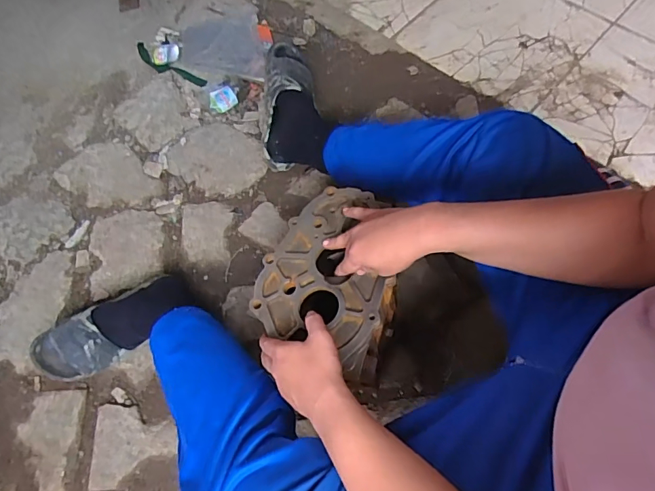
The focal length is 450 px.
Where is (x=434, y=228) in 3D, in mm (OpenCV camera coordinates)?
(122, -19, 513)

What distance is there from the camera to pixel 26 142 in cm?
107.9

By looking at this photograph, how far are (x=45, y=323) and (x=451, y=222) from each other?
2.696 feet

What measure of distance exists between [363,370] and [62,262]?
0.715m

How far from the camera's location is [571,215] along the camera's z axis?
470 mm

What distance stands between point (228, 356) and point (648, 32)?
1.249m

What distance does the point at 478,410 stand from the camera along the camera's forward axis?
0.485 m

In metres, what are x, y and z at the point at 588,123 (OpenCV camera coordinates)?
(0.594, -0.279, 1.026)

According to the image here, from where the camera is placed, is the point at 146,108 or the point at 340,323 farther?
the point at 146,108

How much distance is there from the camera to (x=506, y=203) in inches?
20.16

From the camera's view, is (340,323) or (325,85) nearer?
(340,323)

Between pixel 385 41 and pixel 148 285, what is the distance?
0.839 m

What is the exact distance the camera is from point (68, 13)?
1127 millimetres

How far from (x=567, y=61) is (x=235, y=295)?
3.194ft

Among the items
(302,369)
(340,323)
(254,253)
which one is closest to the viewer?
(302,369)

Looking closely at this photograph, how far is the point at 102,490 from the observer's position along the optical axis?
0.793 meters

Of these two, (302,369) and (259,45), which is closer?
(302,369)

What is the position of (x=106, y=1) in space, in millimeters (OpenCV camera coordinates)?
(-588, -648, 1189)

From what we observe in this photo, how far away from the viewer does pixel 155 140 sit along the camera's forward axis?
106.9 centimetres

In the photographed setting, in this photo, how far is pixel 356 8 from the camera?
120.1 cm

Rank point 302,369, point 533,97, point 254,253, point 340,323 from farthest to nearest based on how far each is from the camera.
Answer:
point 533,97 → point 254,253 → point 340,323 → point 302,369

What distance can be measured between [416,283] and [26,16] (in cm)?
118.6

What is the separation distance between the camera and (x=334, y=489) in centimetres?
45.4
